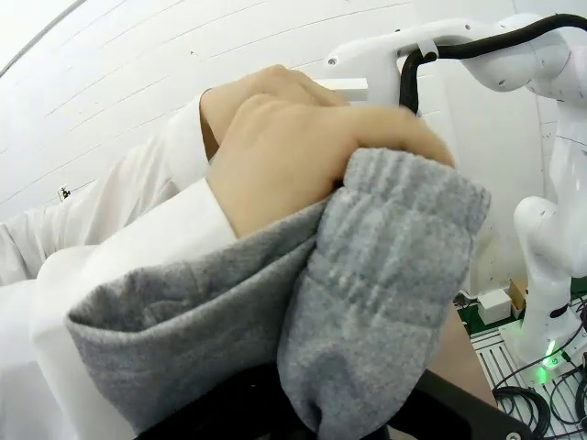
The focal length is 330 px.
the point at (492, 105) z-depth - 143 cm
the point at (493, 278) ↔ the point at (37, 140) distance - 318 cm
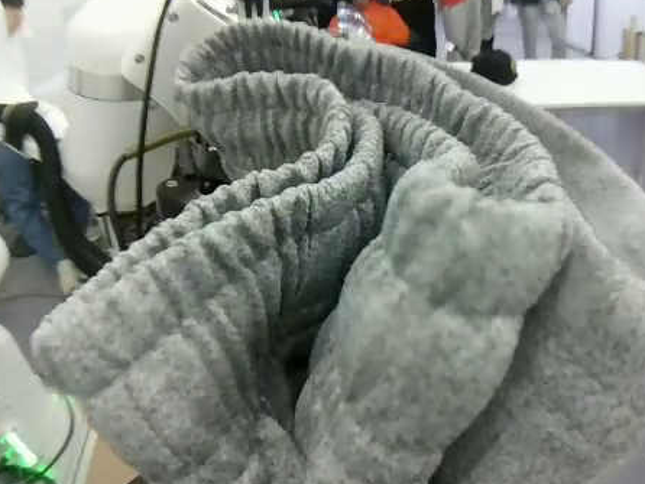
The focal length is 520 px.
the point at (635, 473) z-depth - 128 cm
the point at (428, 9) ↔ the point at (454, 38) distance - 41 cm
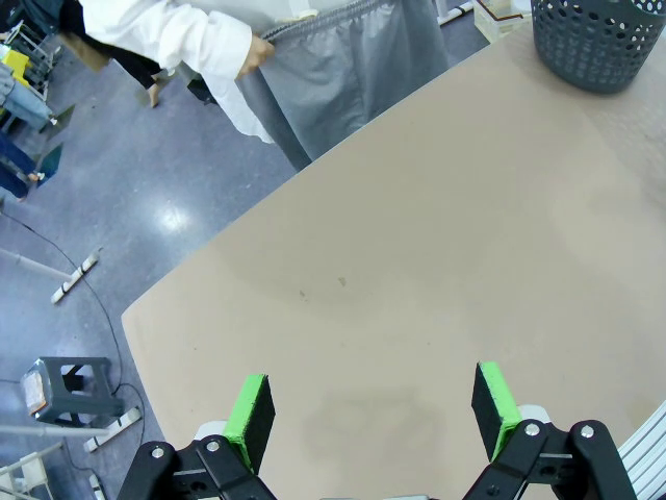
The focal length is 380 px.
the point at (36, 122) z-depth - 248 cm
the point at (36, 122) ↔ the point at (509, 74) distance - 365 cm
